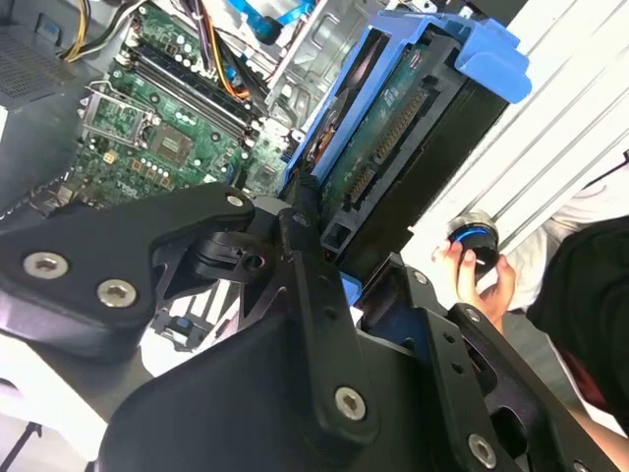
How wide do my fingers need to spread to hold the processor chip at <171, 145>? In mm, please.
42 mm
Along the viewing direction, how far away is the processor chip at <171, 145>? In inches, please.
17.7 in
